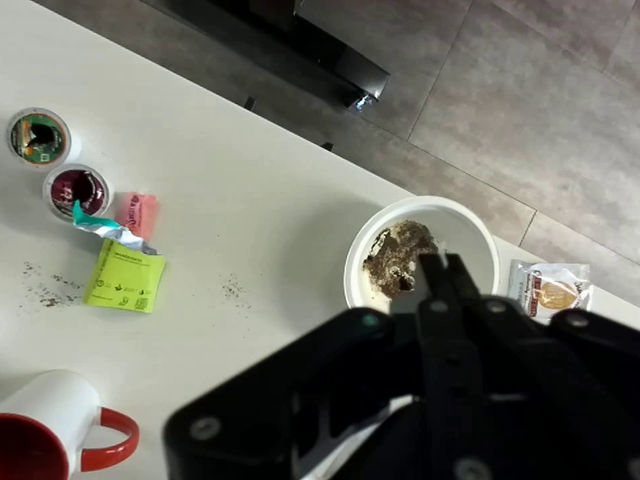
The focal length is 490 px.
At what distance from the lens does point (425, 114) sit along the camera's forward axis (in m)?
1.371

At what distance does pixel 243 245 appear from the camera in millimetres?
485

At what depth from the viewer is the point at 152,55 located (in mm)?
1267

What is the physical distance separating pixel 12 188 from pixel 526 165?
132.5 centimetres

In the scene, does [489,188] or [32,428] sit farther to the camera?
[489,188]

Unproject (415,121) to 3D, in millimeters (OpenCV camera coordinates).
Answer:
(272, -335, 1370)

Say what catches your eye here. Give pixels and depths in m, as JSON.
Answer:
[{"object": "white bowl", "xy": [354, 267], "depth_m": 0.448}, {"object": "cookie wrapper", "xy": [554, 293], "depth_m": 0.523}]

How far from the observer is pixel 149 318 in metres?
0.481

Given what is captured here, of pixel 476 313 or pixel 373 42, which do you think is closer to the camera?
pixel 476 313

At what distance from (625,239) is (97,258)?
5.075ft

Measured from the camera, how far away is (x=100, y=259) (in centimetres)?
43.8

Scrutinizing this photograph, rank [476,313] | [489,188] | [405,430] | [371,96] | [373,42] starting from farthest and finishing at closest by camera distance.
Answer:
[489,188] → [373,42] → [371,96] → [476,313] → [405,430]

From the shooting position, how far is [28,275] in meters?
0.462

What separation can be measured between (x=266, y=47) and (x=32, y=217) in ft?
3.215

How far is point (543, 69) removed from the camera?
4.581 feet

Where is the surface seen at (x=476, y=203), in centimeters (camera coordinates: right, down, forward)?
(46.2, -10.7, 141.8)

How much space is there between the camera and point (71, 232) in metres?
0.462

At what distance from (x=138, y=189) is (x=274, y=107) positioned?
2.986ft
